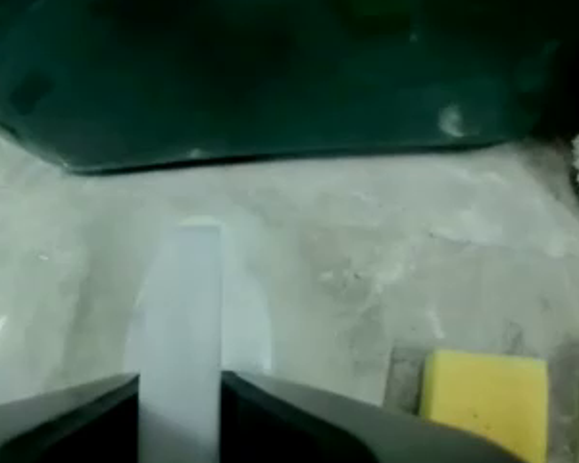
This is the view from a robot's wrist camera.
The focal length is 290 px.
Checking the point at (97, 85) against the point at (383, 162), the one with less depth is the point at (97, 85).
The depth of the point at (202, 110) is 234 millimeters.
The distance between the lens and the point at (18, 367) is 164 millimeters.
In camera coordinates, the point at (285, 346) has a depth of 186 millimeters.
